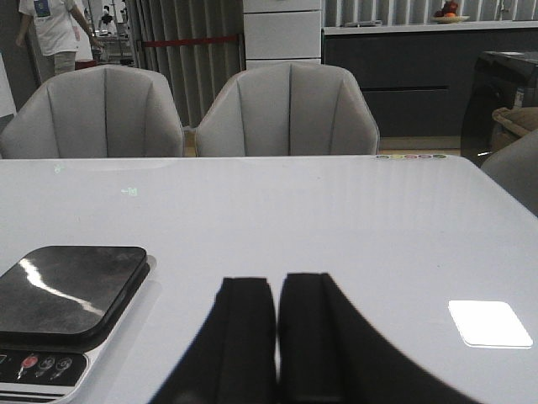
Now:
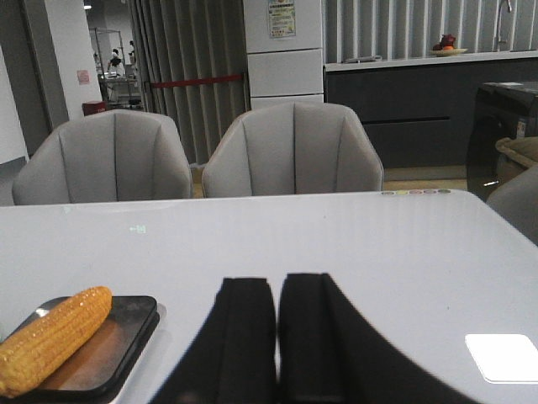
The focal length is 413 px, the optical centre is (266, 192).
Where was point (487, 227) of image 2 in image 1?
[480, 191]
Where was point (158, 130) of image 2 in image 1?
[150, 86]
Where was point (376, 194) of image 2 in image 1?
[370, 158]
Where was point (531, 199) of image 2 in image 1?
[526, 166]
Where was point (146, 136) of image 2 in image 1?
[138, 93]
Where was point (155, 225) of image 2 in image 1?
[146, 181]
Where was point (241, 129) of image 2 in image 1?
[236, 88]
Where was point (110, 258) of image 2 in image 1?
[100, 212]
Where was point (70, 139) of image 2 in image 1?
[59, 93]
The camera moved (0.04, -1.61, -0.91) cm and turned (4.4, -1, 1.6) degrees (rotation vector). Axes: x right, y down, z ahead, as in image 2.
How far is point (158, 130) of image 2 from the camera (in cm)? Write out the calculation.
In image 1: (150, 86)
Lens distortion: small
Corrected for the turn = (150, 86) rotated by (-4.4, 1, -1.6) degrees = (157, 123)
Disparity in y = 123 - 130 = -7 px, too small to triangulate
Depth ≈ 120.3 cm
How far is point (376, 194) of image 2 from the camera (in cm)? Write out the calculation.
In image 1: (370, 158)
Lens distortion: small
Corrected for the turn = (370, 158) rotated by (-4.4, 1, -1.6) degrees = (377, 187)
Disparity in y = 187 - 194 = -7 px, too small to triangulate
Depth ≈ 87.1 cm
